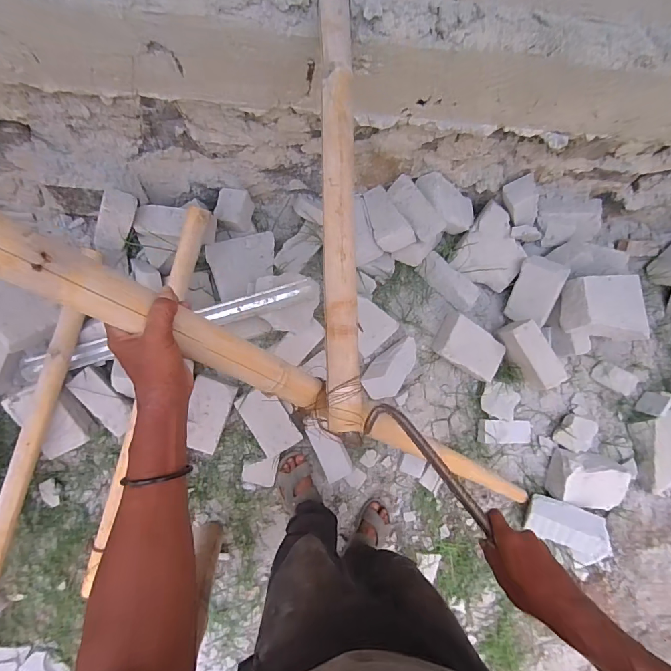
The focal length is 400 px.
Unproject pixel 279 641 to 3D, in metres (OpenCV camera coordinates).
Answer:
(-0.074, 0.403, 0.537)

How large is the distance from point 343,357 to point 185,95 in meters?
0.67

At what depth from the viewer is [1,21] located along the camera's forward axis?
64.8 centimetres

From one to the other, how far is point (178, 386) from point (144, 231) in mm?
804

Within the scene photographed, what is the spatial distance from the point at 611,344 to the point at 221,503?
4.596 ft

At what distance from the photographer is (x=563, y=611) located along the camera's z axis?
392 millimetres

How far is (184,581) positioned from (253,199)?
3.448ft

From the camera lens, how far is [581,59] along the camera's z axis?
74.2 centimetres

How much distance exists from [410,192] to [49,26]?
0.83 metres

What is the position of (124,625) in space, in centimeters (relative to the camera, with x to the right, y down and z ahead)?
(-15.2, 20.9, 29.3)

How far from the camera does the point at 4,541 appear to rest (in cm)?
97.5

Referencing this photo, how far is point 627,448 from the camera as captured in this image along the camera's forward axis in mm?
1367

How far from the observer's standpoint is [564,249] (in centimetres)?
122.5

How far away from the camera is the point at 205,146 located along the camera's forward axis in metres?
0.98

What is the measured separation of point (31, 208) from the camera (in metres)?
1.11

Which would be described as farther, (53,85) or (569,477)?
(569,477)

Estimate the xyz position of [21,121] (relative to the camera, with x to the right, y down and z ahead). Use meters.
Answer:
(-0.701, -0.478, 0.879)

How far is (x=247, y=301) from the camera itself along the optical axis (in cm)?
104.1

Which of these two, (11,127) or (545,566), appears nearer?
(545,566)

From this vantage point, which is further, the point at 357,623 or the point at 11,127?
the point at 11,127

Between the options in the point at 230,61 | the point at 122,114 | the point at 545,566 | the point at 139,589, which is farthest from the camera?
the point at 122,114

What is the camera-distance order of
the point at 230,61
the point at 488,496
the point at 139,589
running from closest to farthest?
the point at 139,589 → the point at 230,61 → the point at 488,496

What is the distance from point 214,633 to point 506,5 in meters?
1.61
